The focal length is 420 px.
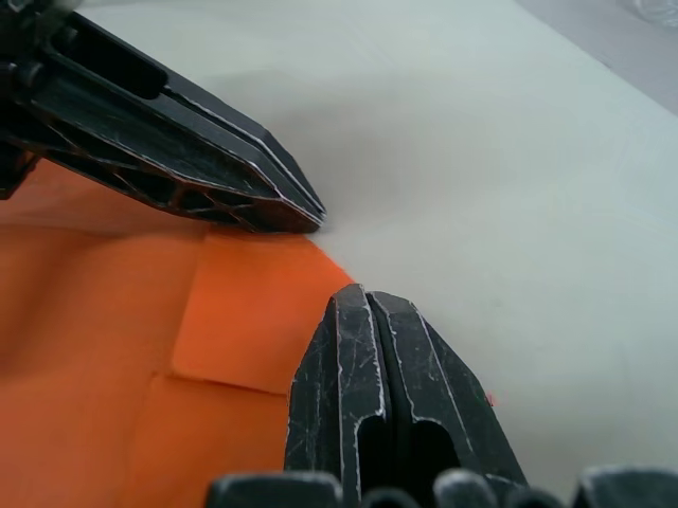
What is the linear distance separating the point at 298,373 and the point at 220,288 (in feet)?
0.166

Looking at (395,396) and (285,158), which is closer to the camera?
(395,396)

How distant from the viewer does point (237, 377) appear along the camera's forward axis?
9.4cm

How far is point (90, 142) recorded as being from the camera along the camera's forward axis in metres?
0.093

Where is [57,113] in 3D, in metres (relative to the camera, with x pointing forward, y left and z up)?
(0.087, 0.060, 0.029)

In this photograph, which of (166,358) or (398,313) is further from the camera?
(166,358)

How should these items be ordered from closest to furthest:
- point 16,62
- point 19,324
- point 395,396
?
1. point 395,396
2. point 16,62
3. point 19,324

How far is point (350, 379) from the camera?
0.206 feet

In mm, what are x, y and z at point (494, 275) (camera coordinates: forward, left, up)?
(117, -44, -7)

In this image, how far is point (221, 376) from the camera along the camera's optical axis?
0.094m

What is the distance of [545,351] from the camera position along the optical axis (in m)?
0.103

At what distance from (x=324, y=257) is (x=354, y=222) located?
0.016 m

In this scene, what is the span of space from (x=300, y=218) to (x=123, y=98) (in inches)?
2.00

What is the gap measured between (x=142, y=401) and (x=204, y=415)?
1.5 centimetres

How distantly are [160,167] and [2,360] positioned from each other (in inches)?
2.44

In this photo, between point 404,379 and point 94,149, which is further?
point 94,149

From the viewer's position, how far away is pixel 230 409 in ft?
0.294

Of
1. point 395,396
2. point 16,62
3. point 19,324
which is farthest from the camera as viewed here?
point 19,324

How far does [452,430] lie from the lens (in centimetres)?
5.7

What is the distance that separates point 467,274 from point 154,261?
0.089 meters

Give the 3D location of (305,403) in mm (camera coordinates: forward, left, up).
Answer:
(63, 5, -23)

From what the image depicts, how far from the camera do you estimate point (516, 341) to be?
104 millimetres

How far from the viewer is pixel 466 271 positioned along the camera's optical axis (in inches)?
4.62
